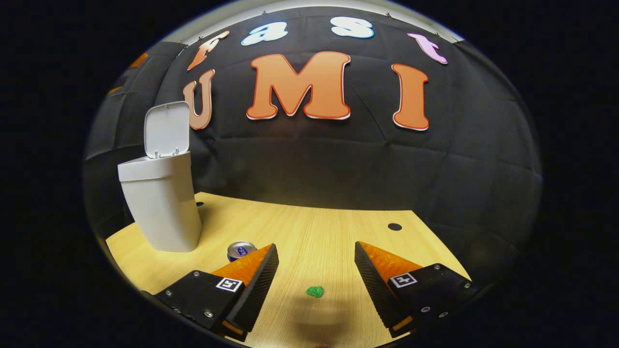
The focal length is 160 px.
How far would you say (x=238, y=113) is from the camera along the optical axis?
0.481m

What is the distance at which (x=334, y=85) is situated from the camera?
40.0 centimetres

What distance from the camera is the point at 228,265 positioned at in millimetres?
94

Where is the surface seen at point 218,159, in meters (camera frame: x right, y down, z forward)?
(-0.388, -0.088, 0.571)

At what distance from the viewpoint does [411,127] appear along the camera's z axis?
41.8cm

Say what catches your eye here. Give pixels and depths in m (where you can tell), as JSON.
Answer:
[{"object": "pop can", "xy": [241, 251]}, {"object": "desktop", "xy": [314, 227], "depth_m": 0.464}, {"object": "small green crumpled paper", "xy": [315, 291], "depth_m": 0.222}, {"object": "garbage bin", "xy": [159, 202]}]

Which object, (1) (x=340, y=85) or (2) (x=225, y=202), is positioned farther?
(2) (x=225, y=202)

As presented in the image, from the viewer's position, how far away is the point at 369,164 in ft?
1.620

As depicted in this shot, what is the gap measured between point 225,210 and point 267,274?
0.524 metres

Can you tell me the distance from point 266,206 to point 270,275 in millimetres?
511

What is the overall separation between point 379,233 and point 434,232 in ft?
1.541

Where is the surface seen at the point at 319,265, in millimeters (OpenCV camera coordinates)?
(22, 228, 302)

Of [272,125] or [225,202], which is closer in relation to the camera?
[272,125]

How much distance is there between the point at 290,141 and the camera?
49.8 cm

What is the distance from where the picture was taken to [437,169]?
457 millimetres

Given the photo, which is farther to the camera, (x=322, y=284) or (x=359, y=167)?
(x=359, y=167)

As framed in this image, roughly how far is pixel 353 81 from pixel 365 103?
0.091 metres

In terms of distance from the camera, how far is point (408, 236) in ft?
1.262
